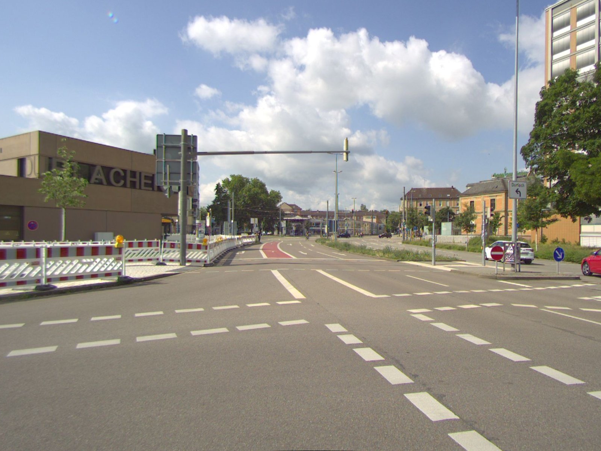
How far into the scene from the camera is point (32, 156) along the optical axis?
24.5 m

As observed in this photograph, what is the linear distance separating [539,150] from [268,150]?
2803 cm

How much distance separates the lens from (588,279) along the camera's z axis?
1295cm

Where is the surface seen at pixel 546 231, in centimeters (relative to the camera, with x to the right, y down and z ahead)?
(3316, 75, 4824)

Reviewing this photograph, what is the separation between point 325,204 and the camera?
66667mm

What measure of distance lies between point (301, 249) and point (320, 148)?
14.3 metres

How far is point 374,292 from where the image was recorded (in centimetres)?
906

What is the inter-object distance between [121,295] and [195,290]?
1653 millimetres

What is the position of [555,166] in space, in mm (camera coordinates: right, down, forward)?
(22471, -5005, 31597)

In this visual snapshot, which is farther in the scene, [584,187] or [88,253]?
[584,187]

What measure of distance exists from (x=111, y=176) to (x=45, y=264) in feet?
58.5

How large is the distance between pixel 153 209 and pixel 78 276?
72.9 ft

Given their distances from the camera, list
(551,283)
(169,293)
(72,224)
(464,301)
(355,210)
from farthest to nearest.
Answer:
(355,210) → (72,224) → (551,283) → (169,293) → (464,301)

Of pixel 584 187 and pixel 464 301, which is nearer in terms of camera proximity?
pixel 464 301

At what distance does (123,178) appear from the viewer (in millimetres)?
29562

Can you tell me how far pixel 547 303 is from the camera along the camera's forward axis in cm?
812

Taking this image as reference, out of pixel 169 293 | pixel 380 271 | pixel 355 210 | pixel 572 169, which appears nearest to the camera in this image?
pixel 169 293

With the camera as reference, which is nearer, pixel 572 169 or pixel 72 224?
pixel 72 224

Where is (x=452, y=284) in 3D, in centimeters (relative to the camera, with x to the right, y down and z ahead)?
(463, 173, 1103)

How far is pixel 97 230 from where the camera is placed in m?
27.1

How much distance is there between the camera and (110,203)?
93.5 feet

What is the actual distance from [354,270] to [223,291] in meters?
6.84

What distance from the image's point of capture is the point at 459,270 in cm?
1576
